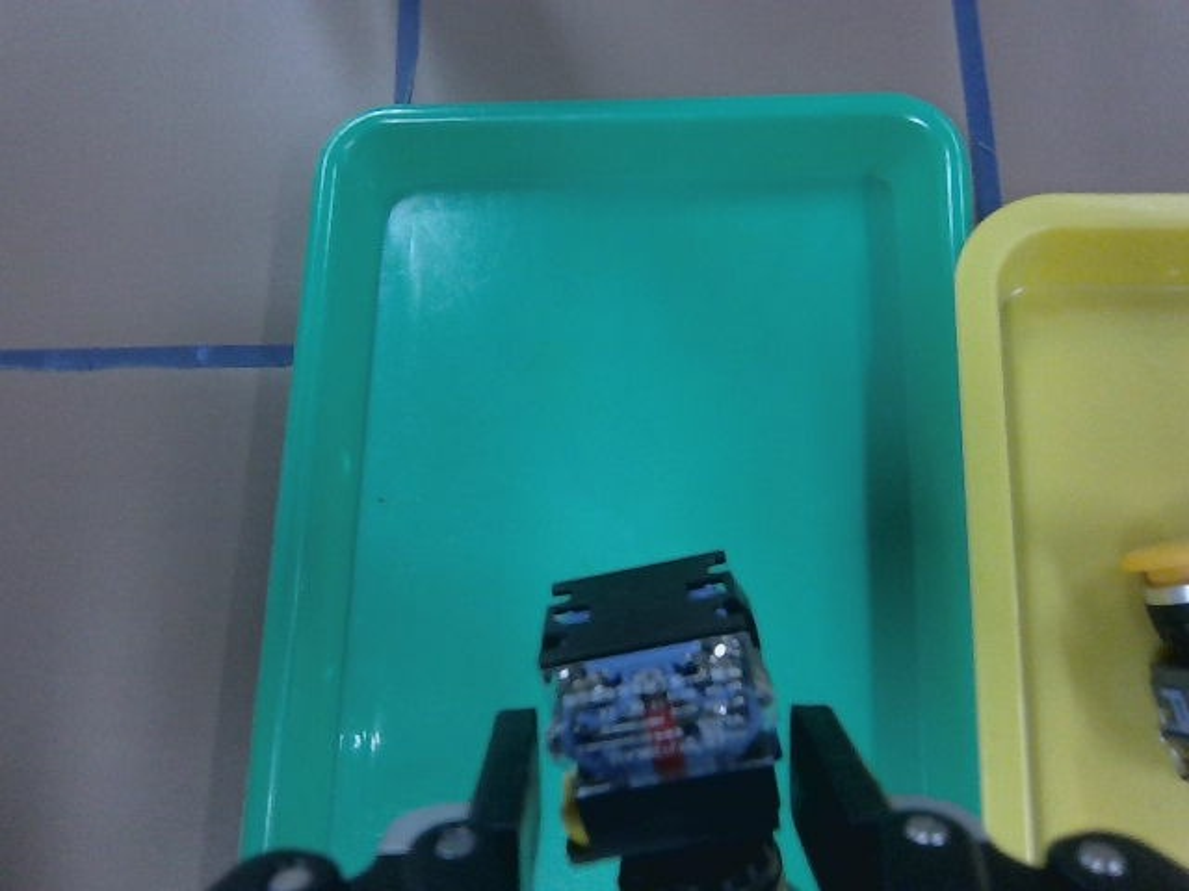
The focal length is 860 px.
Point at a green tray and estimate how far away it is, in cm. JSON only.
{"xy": [558, 370], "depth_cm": 34.3}
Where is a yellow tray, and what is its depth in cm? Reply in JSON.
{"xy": [1041, 559], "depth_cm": 31.0}
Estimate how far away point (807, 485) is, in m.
0.324
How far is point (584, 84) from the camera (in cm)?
37.2
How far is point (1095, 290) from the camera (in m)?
0.329
